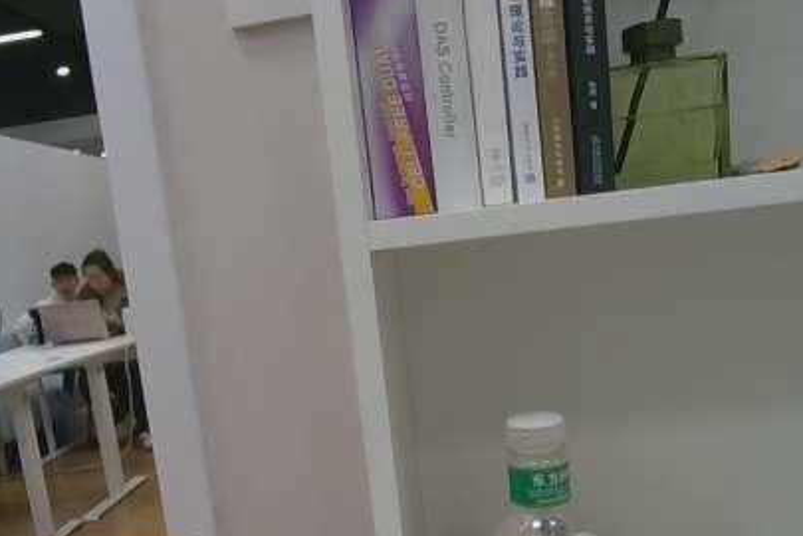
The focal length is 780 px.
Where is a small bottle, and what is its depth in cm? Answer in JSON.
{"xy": [534, 527], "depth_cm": 51.9}
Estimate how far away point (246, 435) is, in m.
0.784
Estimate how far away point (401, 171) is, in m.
0.532
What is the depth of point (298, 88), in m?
0.713
